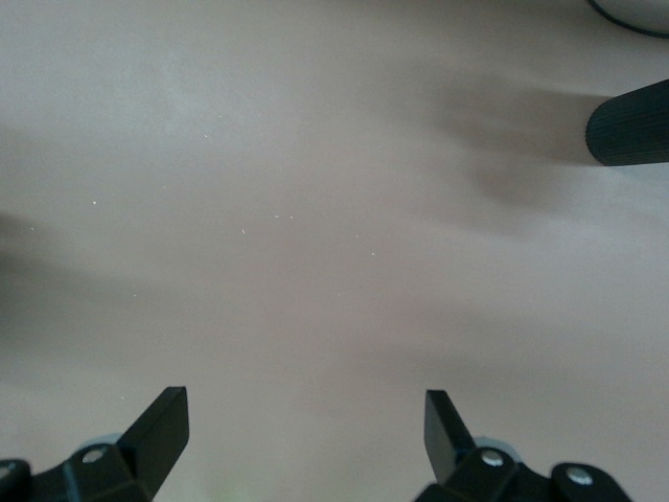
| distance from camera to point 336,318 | 61.2 centimeters |
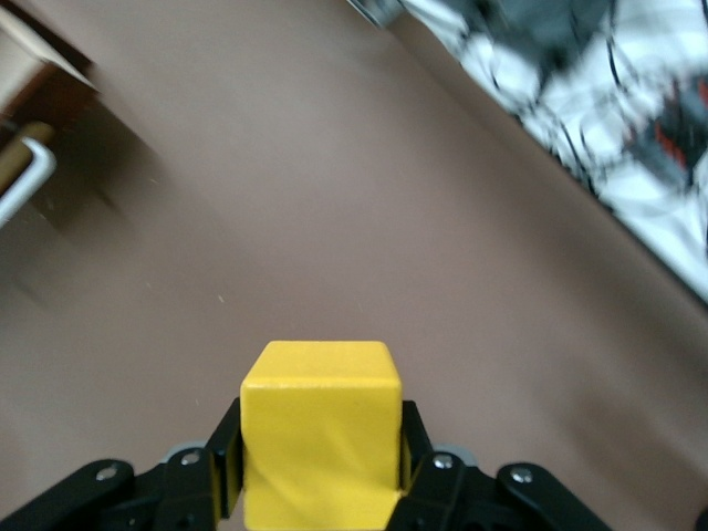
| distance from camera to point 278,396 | 13.1 centimeters |
